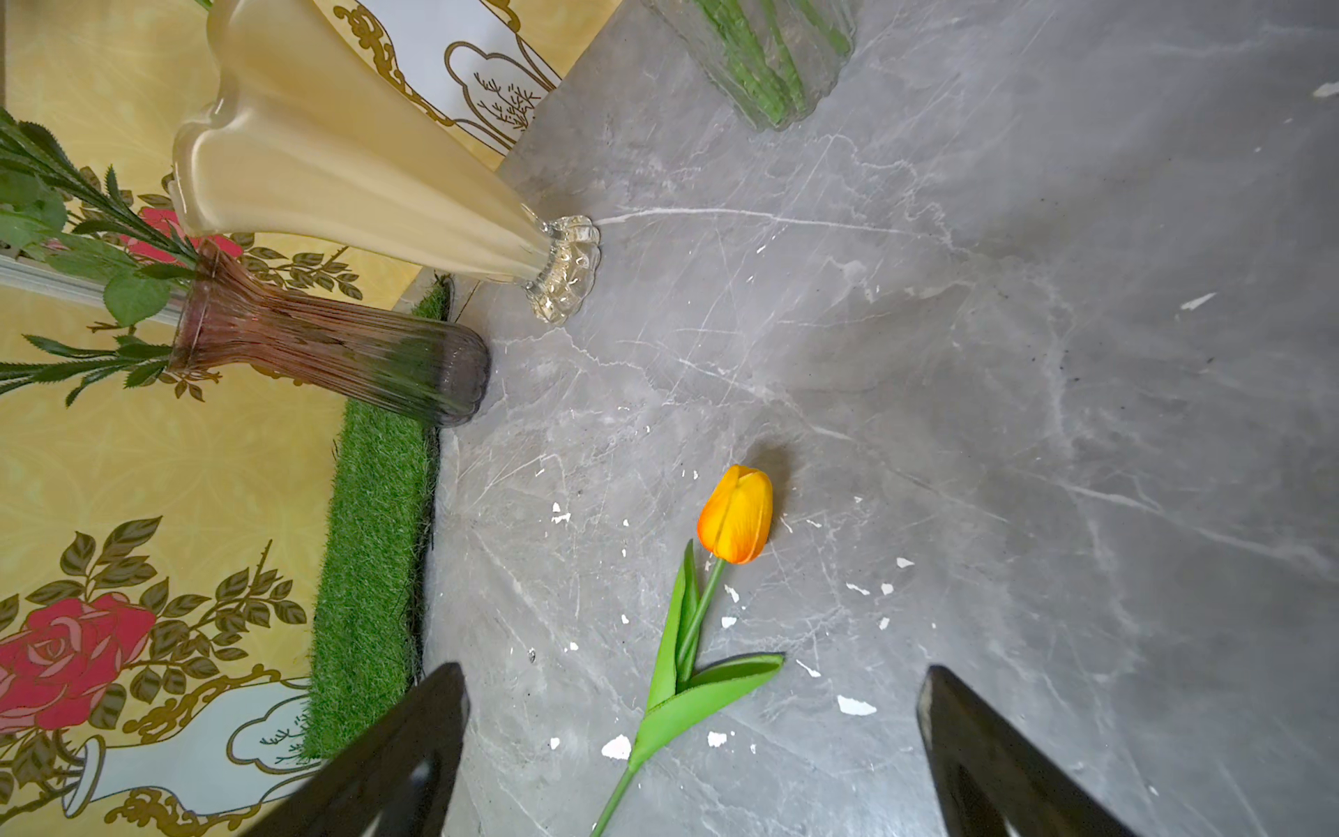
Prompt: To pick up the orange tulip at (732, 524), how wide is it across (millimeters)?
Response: 32 millimeters

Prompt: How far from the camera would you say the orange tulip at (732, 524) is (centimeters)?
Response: 22.8 centimeters

